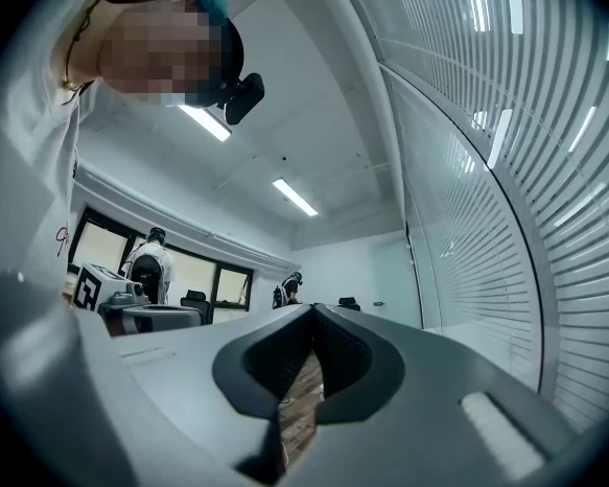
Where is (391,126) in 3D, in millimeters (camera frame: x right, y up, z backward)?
(826, 1118, -1171)

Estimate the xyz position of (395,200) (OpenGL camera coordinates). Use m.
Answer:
(2.221, 1.044, -3.443)

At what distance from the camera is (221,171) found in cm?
291.1

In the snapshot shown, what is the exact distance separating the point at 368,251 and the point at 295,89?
3330mm

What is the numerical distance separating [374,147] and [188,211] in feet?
11.754

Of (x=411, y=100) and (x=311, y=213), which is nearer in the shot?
(x=411, y=100)

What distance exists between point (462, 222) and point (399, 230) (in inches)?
119.87

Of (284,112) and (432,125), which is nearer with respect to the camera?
(432,125)

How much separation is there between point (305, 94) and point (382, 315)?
13.010 feet

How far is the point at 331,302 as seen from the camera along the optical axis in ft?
11.786

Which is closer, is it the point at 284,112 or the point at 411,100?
the point at 411,100

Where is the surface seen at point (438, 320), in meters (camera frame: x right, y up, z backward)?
(1.106, -0.675, -1.024)

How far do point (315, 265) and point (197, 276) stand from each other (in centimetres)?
276.2

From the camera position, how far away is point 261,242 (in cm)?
395.5

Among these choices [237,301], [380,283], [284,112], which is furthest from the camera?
[237,301]

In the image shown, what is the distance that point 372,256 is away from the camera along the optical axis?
3372 millimetres

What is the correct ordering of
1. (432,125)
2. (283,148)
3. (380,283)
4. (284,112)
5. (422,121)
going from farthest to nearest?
(380,283) → (283,148) → (284,112) → (422,121) → (432,125)

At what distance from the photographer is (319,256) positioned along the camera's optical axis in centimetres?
421.2

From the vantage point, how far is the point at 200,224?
2.405 m

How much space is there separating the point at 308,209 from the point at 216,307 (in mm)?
2844

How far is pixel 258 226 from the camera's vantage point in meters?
3.934

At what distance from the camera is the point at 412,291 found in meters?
2.667

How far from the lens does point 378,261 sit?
3.250 meters
